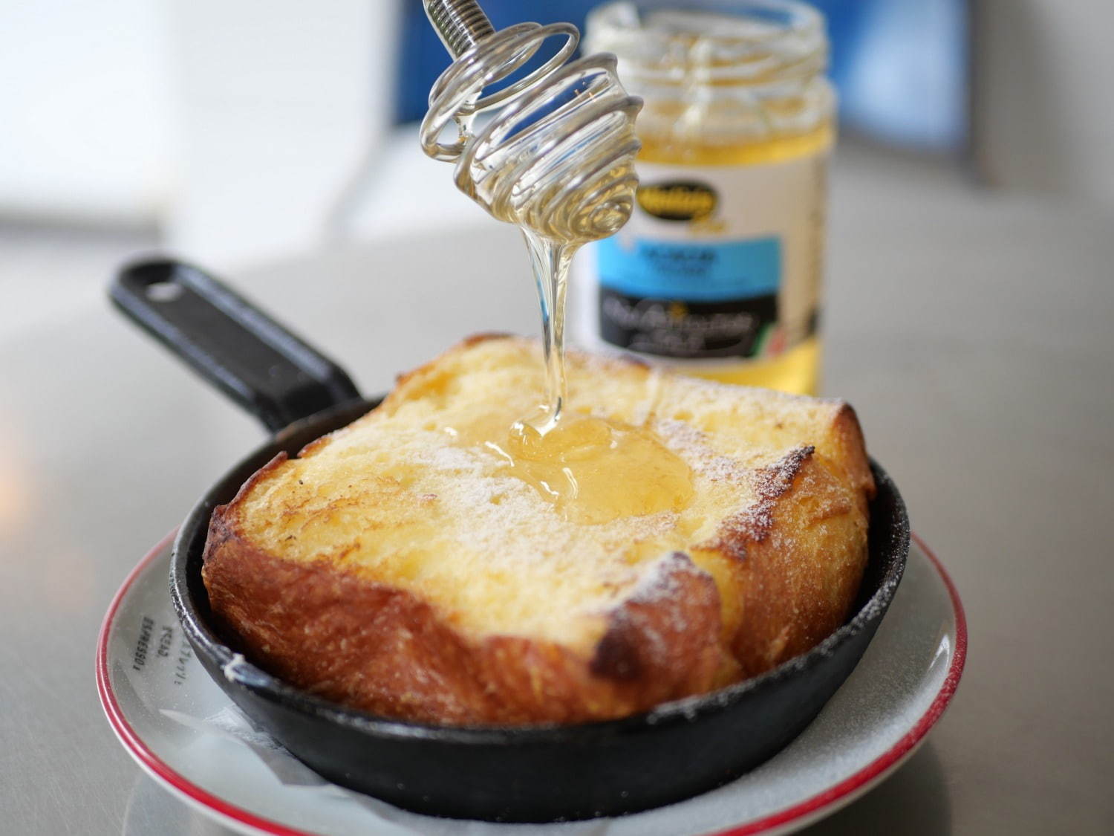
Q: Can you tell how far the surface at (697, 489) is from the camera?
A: Around 43.7 centimeters
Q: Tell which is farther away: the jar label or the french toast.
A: The jar label
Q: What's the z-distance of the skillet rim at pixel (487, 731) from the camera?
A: Around 37.0 centimeters
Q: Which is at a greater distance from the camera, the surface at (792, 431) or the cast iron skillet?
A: The surface at (792, 431)
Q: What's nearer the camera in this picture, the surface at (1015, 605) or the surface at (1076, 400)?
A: The surface at (1015, 605)
